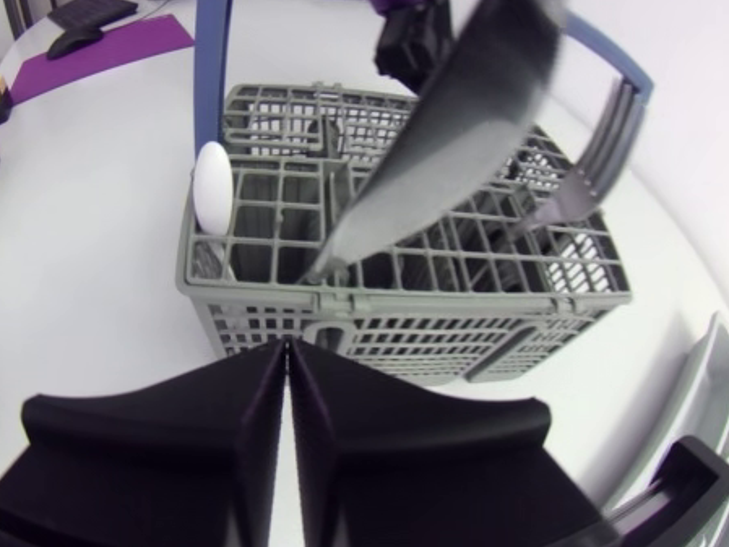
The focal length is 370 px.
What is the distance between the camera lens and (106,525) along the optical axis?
0.03 meters

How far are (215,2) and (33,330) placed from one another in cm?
26.3

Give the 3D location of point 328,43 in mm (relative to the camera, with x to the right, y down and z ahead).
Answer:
(-45, -388, 535)

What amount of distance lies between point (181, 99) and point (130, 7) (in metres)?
0.52

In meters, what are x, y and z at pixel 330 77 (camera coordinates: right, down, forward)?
(-0.038, -0.270, 0.457)

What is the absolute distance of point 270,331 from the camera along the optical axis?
0.497 ft

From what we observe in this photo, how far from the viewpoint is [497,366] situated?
8.51 inches

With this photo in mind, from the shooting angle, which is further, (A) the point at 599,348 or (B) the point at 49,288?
(A) the point at 599,348

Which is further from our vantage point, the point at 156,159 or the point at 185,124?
the point at 185,124

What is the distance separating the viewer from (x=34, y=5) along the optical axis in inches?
79.72

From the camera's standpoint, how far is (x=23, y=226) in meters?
0.23

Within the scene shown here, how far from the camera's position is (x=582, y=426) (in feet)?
0.80

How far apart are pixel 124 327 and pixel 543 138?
0.32m

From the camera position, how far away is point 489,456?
0.04m

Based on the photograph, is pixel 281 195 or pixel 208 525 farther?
pixel 281 195

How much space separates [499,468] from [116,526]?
0.05 m

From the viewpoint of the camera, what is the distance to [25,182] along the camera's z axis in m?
0.26
